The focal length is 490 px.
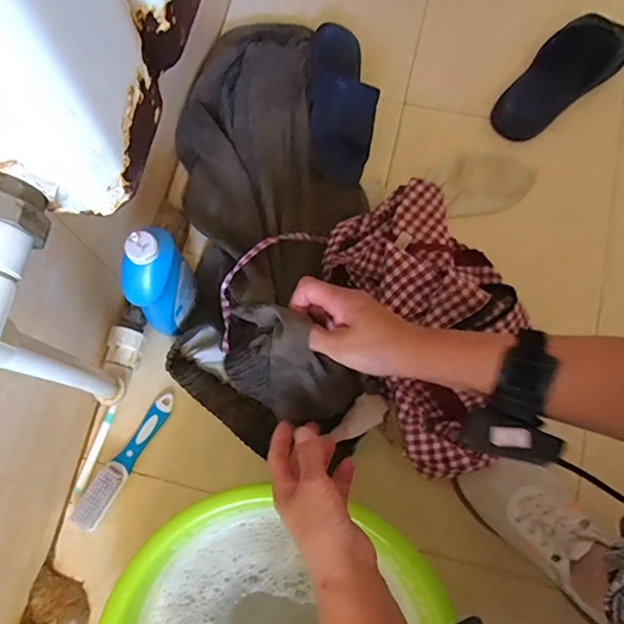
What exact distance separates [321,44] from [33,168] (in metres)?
0.600

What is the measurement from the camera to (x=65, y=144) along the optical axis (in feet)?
0.772

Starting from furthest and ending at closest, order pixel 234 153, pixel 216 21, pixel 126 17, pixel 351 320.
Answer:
pixel 216 21
pixel 234 153
pixel 351 320
pixel 126 17

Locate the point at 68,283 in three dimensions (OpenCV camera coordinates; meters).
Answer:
(-0.248, -0.029, 0.476)

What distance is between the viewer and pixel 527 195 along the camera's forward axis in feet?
2.409

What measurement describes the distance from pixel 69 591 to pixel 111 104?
0.556 metres

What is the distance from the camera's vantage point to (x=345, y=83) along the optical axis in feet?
2.183

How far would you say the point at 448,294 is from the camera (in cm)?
55.4

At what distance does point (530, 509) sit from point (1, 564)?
55.0 cm

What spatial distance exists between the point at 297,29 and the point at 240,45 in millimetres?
84

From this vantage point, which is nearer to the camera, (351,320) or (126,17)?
(126,17)

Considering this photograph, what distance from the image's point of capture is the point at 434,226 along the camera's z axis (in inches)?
25.12

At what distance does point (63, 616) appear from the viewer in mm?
521

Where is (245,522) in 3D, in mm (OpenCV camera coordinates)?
(-74, 234, 523)

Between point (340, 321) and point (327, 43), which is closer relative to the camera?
point (340, 321)

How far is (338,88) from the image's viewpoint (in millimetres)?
663

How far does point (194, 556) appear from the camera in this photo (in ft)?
1.678

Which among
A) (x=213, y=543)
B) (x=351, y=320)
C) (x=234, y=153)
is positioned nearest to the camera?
(x=351, y=320)

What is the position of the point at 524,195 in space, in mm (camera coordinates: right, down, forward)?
(288, -158, 734)

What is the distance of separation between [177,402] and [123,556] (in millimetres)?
201

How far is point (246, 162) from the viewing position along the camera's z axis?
672 mm

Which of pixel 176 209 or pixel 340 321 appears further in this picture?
pixel 176 209

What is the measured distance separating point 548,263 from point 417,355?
0.418 m
